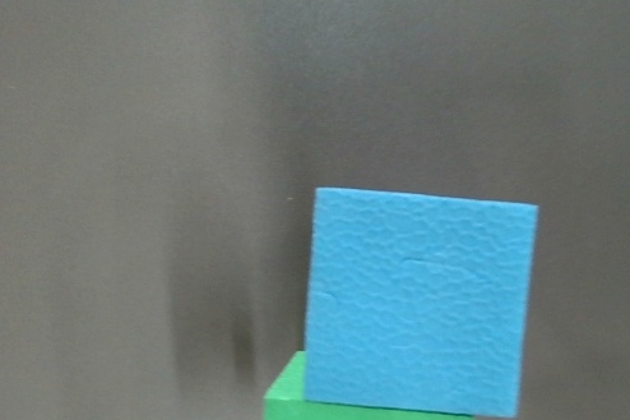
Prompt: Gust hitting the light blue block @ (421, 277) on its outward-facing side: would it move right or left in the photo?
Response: left

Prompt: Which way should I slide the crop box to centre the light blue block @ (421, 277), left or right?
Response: right

